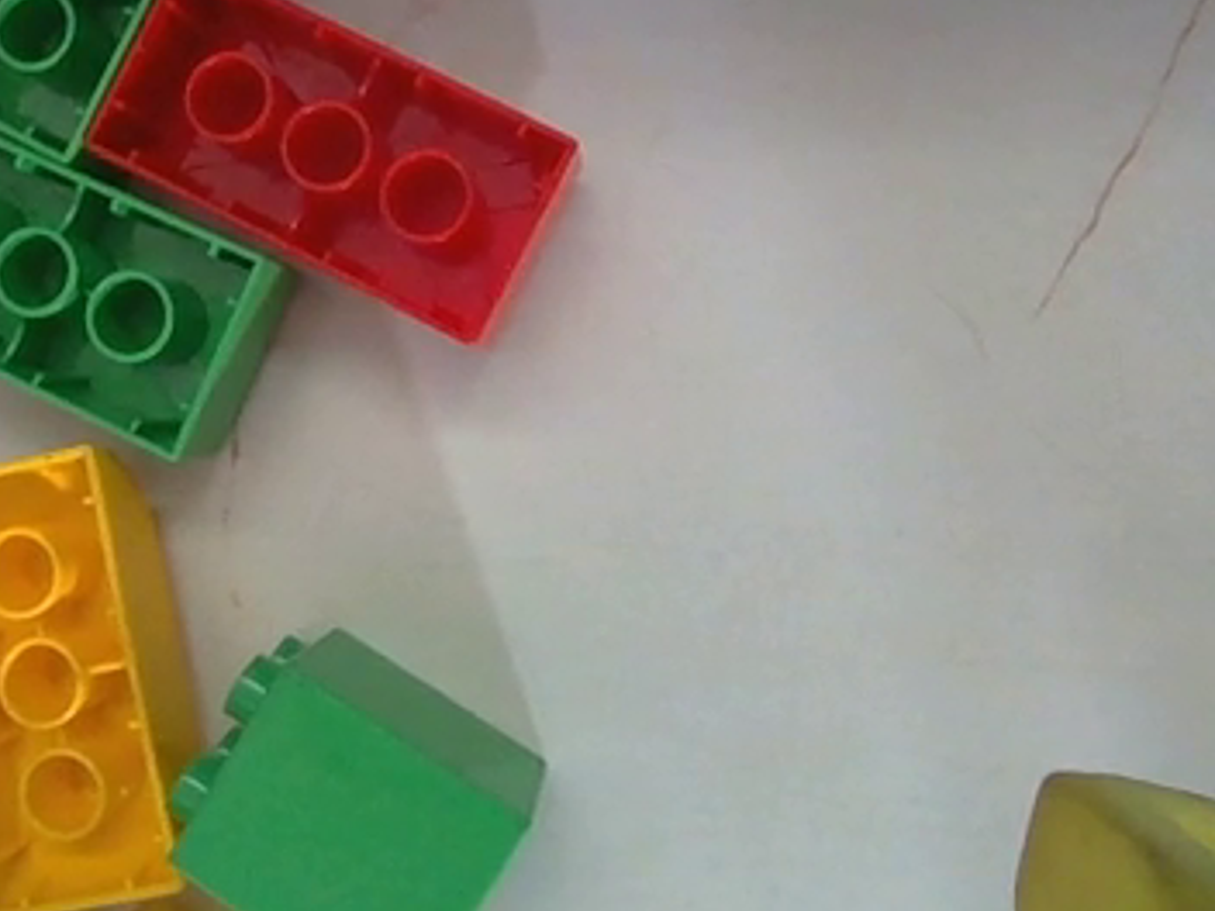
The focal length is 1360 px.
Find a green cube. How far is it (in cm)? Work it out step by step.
Position in the image: (357, 819)
Opposite edges: (227, 734), (485, 899)
Size in pixels = sqrt((485 - 227)^2 + (899 - 734)^2) = 306 px
True size: about 4.0 cm
Depth = focal length * true size / size in pixels = 1360 * 4.0 / 306 = 17.8 cm
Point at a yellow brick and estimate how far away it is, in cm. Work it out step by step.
Position in the image: (46, 678)
Opposite edges: (17, 463), (104, 906)
Size in pixels = sqrt((104 - 17)^2 + (906 - 463)^2) = 451 px
True size: about 6.4 cm
Depth = focal length * true size / size in pixels = 1360 * 6.4 / 451 = 19.3 cm
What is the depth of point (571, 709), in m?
0.203
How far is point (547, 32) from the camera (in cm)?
20.8
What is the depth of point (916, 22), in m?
0.200
